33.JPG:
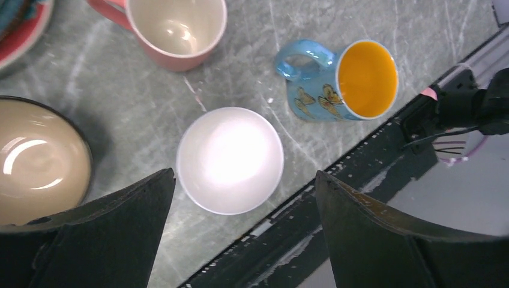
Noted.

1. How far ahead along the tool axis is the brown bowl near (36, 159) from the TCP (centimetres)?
About 6.9 cm, forward only.
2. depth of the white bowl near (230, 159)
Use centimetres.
The white bowl near (230, 159) sits about 31.6 cm away.
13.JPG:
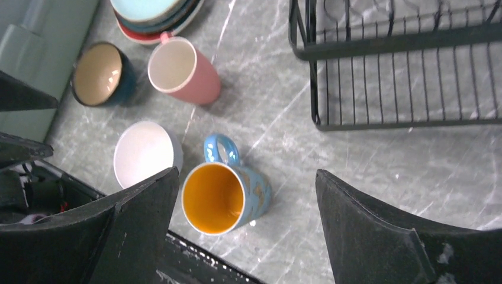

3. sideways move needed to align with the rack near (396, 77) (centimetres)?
Best guess: 20.5 cm right.
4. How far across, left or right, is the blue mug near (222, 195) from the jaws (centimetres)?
It's 4.5 cm left.
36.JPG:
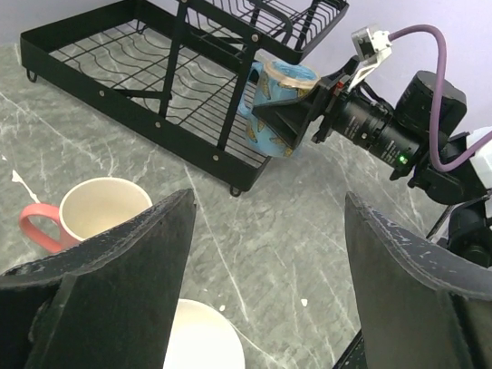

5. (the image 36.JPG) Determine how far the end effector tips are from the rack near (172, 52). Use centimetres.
39.5 cm from the fingertips.
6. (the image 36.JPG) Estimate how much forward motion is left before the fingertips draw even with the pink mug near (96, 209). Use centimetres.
About 12.6 cm.
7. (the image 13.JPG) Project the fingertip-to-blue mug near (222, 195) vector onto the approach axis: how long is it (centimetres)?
Approx. 10.5 cm.
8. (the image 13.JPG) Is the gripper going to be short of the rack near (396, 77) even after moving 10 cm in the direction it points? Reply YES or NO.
YES.
